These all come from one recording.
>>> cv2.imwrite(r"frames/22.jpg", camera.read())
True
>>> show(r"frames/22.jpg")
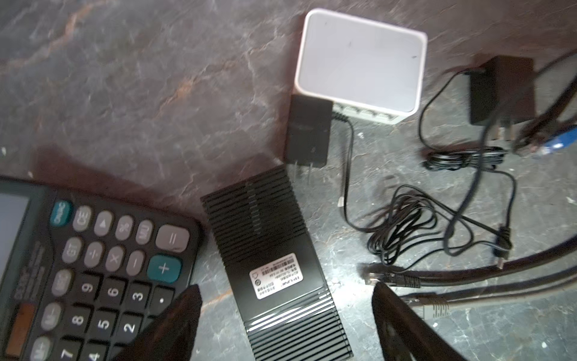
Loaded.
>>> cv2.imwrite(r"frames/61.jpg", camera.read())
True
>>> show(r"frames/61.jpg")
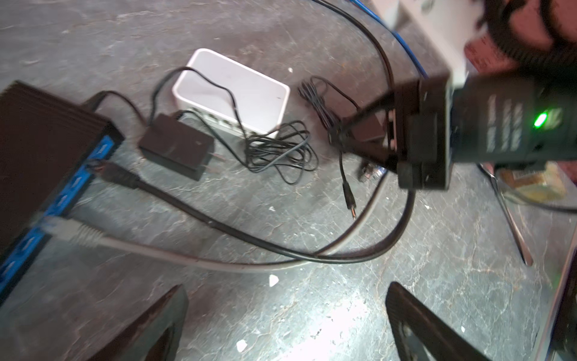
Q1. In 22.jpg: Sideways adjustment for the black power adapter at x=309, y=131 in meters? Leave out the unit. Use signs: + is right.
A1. 0.019

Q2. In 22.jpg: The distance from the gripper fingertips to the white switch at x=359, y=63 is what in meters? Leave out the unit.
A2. 0.169

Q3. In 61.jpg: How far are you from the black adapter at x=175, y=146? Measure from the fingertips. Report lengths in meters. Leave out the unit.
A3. 0.140

